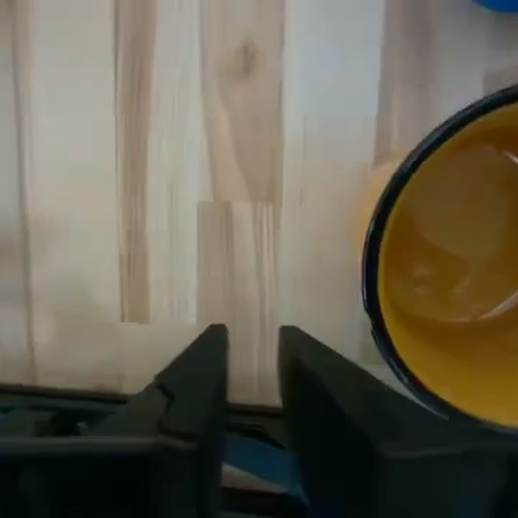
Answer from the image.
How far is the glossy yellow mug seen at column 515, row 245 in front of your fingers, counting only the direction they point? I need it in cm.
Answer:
Roughly 11.8 centimetres ahead of the tips.
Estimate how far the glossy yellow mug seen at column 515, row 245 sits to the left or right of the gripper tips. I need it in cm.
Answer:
Probably 13.8 centimetres to the right.
